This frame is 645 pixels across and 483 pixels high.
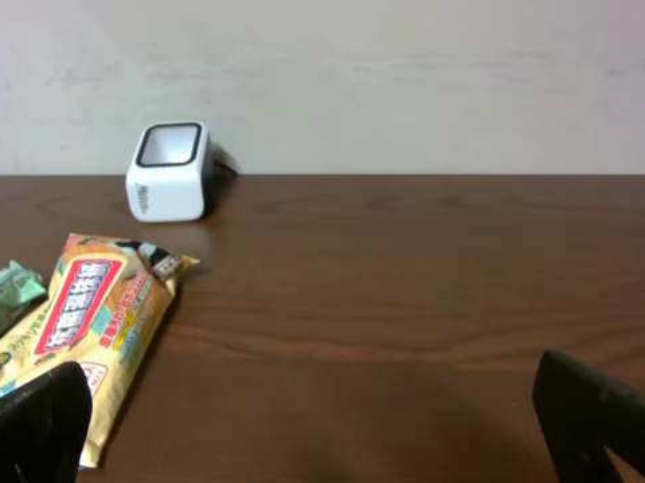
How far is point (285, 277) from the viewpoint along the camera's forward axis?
16.23 inches

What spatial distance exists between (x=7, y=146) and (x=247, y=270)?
1.623 feet

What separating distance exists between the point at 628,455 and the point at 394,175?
55.1cm

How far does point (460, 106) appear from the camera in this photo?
0.554 meters

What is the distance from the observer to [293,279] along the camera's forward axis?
16.04 inches

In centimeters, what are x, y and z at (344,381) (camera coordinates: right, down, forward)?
(1.5, 9.7, 30.4)

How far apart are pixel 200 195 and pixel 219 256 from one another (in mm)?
92

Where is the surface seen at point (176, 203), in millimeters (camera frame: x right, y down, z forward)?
(-168, -44, 496)

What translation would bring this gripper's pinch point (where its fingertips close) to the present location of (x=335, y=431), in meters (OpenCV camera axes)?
(0.012, 0.084, 0.176)

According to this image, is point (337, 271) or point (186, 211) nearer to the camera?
point (337, 271)

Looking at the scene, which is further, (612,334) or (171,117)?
(171,117)

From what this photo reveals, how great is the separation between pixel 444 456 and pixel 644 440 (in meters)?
0.212

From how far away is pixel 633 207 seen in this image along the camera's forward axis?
500 millimetres

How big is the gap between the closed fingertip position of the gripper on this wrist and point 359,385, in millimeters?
218

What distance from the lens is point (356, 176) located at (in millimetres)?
606

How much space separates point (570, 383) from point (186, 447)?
243 millimetres

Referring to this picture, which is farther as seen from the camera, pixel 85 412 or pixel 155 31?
pixel 155 31

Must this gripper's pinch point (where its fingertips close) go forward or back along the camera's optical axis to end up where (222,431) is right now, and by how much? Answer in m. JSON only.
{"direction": "forward", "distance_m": 0.178}

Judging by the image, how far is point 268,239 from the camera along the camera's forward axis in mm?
472

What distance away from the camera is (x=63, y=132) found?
0.620m

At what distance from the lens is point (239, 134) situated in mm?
598

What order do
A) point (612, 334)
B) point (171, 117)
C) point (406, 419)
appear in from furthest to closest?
point (171, 117) > point (612, 334) > point (406, 419)

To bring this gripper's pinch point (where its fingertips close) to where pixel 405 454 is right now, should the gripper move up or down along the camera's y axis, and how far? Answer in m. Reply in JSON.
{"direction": "down", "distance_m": 0.090}

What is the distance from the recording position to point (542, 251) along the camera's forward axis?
43.2cm

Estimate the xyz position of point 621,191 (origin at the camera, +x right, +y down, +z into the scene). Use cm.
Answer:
(36.0, -6.1, 53.7)

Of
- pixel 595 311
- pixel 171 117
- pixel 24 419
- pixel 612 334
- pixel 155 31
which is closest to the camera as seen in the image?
pixel 24 419
